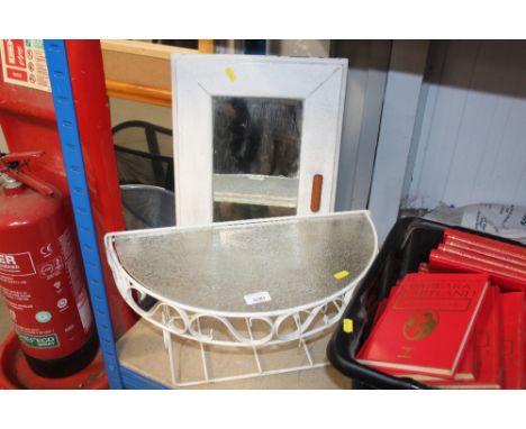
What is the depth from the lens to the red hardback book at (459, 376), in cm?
69.8
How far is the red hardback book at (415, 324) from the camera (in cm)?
77.5
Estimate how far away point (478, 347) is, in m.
0.736
